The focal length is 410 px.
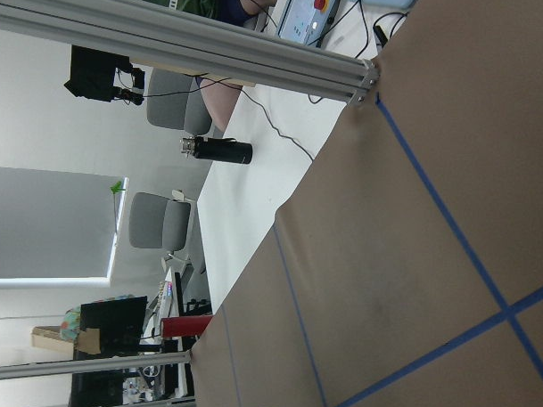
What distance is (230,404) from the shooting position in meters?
1.108

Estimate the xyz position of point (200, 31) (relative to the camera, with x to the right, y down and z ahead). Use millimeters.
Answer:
(-87, -211, 504)

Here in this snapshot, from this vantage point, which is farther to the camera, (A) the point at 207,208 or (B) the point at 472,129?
(A) the point at 207,208

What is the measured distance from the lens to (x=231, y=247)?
1465mm

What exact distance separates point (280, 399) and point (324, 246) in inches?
14.11

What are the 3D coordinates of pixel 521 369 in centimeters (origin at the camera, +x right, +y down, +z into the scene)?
(24.6, 16.4, 40.4)

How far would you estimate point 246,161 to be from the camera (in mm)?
1353

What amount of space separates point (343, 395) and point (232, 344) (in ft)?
1.683

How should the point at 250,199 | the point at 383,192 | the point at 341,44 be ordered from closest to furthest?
the point at 383,192, the point at 341,44, the point at 250,199

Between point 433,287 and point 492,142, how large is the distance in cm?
18.6

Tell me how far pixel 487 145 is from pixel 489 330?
200 mm

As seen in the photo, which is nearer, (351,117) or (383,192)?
(383,192)

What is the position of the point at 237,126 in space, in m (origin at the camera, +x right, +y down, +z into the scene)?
(-0.122, -0.280, 1.488)

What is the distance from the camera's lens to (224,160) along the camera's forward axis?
1.329 m

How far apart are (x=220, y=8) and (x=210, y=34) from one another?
109.0 cm

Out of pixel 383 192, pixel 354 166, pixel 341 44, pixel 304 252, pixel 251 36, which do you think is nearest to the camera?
pixel 251 36

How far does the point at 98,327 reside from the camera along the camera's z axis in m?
2.127

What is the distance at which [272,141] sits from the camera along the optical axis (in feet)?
3.971

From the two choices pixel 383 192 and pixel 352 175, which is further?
pixel 352 175

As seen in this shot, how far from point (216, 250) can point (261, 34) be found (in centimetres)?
117.0

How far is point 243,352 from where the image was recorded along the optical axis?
3.428 ft

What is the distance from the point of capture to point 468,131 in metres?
0.476

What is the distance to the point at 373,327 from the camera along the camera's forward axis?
23.88 inches
